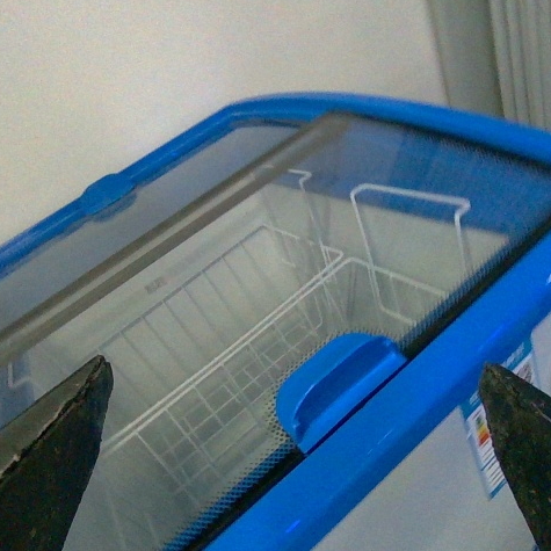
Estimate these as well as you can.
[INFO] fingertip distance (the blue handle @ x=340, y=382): 16 cm.
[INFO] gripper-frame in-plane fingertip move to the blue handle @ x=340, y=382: Right: 4 cm, down: 11 cm.
